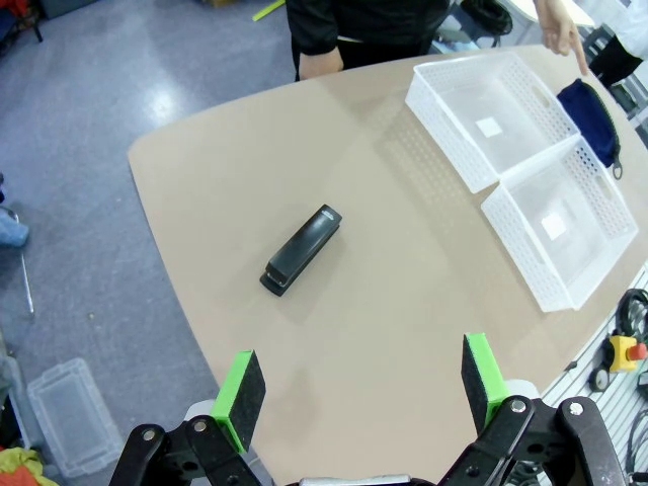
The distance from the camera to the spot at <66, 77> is 1.54 m.
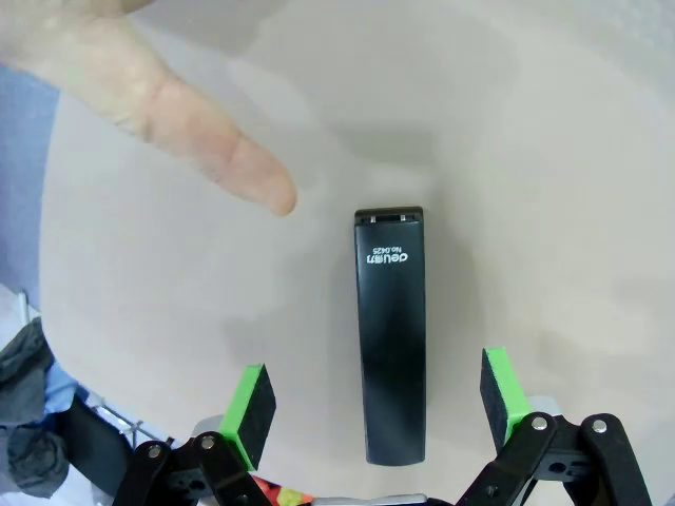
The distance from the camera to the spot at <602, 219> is 0.17 m.
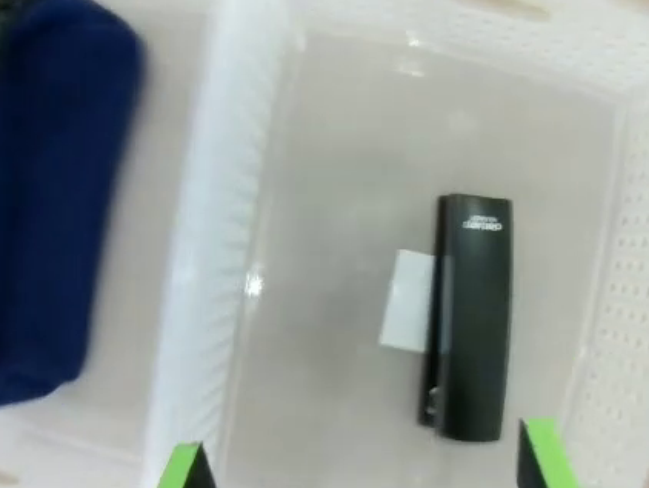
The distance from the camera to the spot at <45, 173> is 0.24 m.
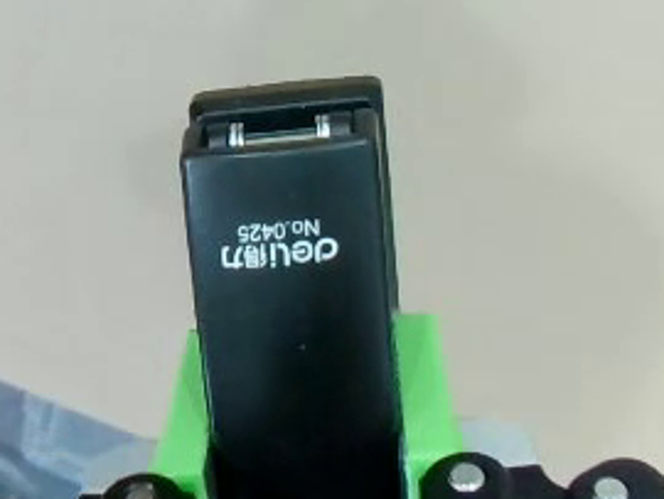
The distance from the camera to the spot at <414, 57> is 0.34 m.
